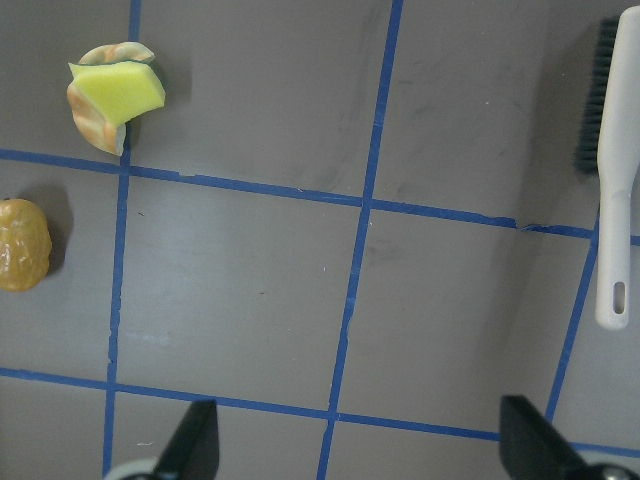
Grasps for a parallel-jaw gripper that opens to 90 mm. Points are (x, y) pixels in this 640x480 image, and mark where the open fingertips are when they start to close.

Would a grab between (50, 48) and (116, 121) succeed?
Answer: No

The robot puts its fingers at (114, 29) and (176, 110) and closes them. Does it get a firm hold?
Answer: No

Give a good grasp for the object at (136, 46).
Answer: [[72, 59], [148, 125]]

